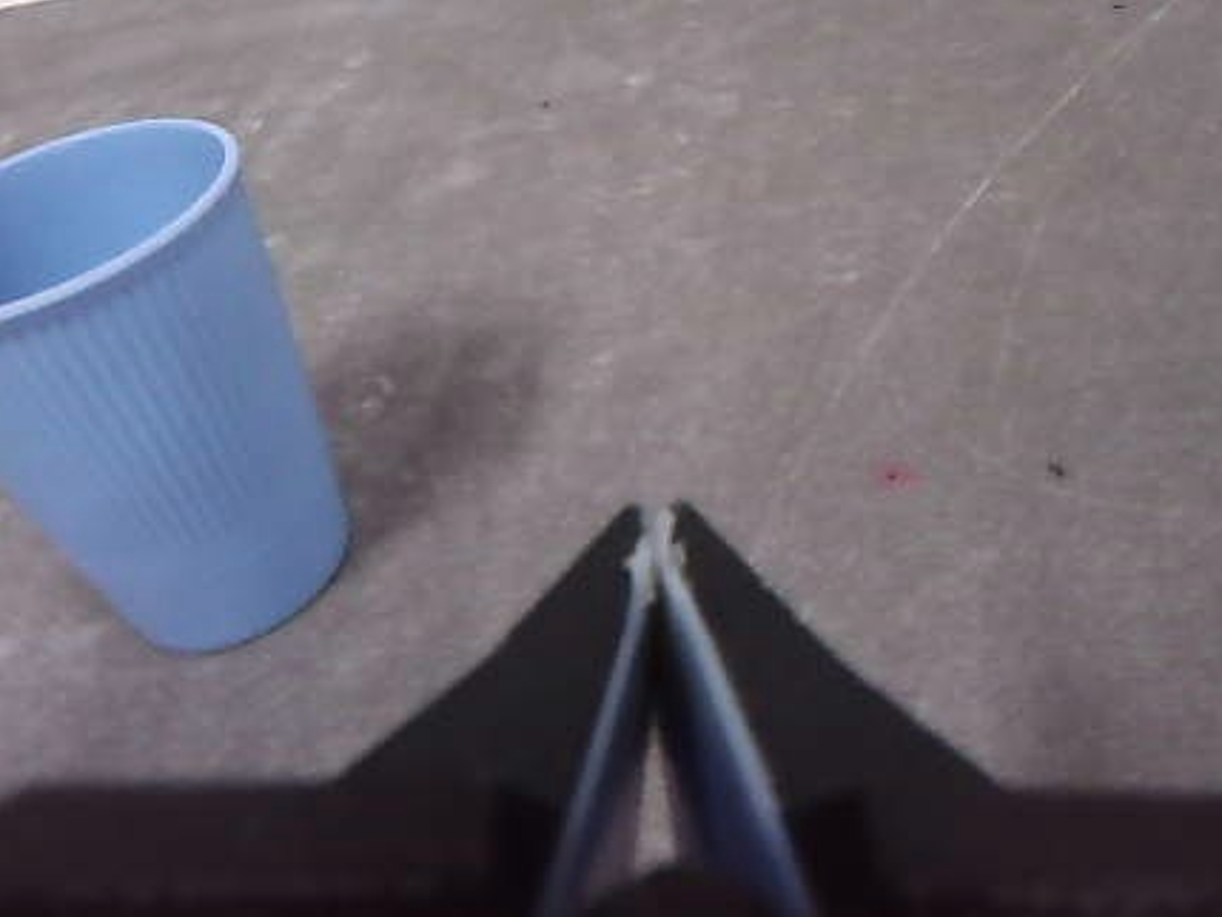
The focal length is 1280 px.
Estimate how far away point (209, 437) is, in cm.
27.2
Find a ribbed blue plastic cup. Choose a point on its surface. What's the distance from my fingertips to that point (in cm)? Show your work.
Where the fingertips would meet: pixel (656, 536), depth: about 13.4 cm
Ribbed blue plastic cup: pixel (81, 306), depth: about 24.2 cm
Forward = object depth - fingertip depth = 24.2 - 13.4 = 10.8 cm
Right of the fingertips: about -10.8 cm
Down from the fingertips: about -2.3 cm
Distance = sqrt(forward^2 + right^2 + down^2) = sqrt(10.8^2 + (-10.8)^2 + (-2.3)^2) = 15.4 cm
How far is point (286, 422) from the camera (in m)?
0.29
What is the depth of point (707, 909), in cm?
7.6
